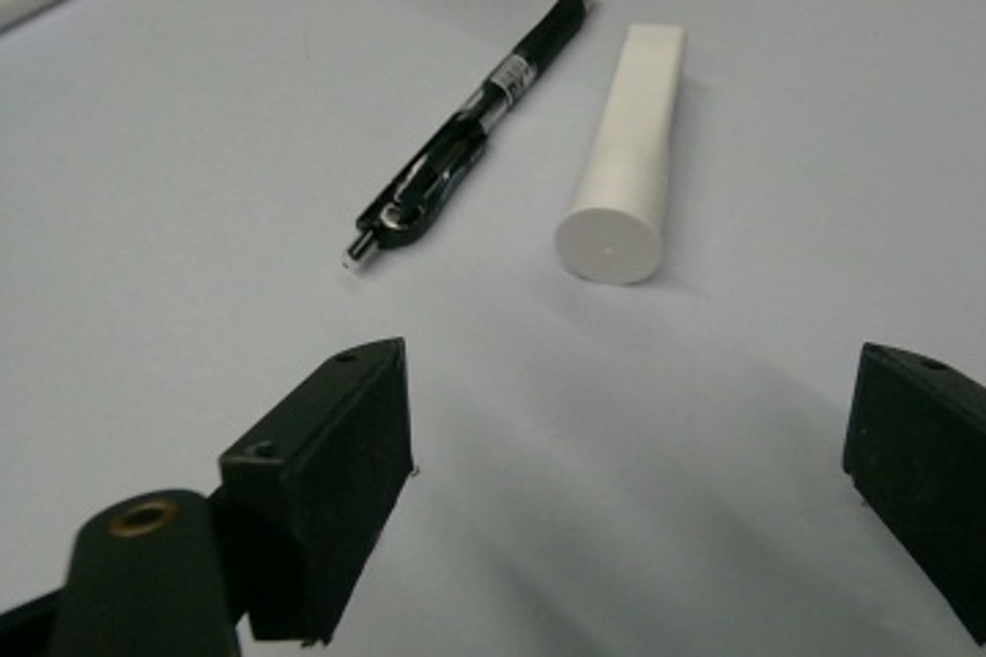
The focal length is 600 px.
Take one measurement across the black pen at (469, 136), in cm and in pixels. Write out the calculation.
Actual size ~ 1.4 cm
Opposite edges: (449, 118), (483, 149)
Apparent size = sqrt((483 - 449)**2 + (149 - 118)**2) = 46 px
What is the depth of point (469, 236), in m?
0.168
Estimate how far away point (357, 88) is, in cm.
21.1
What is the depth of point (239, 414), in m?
0.142
